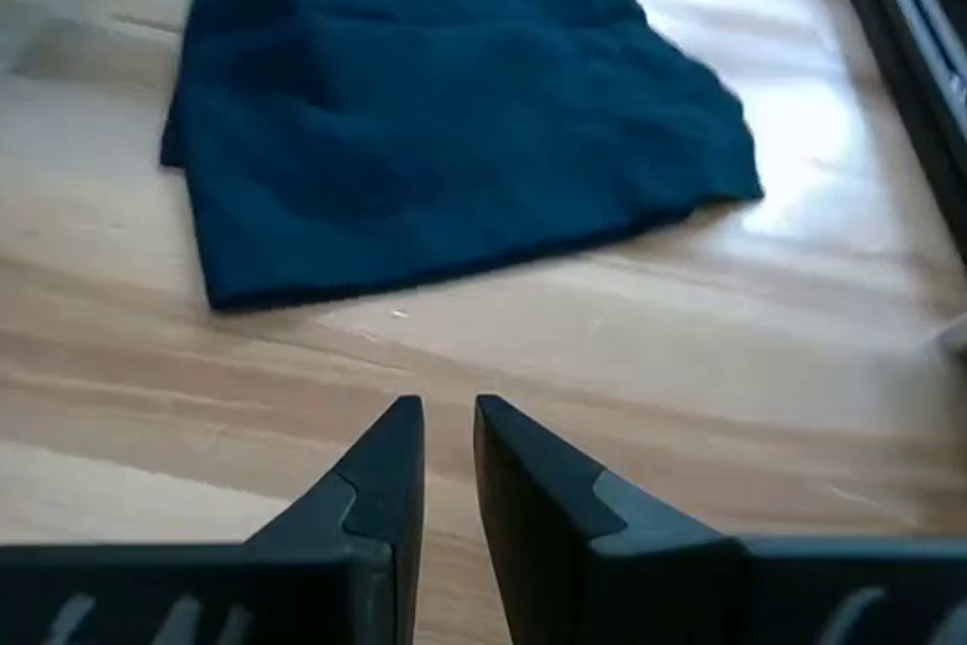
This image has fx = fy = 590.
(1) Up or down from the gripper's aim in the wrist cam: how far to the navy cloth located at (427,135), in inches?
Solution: 1.6 inches up
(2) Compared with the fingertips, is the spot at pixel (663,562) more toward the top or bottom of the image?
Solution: bottom
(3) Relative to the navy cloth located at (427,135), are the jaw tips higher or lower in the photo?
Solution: lower
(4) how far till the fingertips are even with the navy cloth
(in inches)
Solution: about 5.4 inches
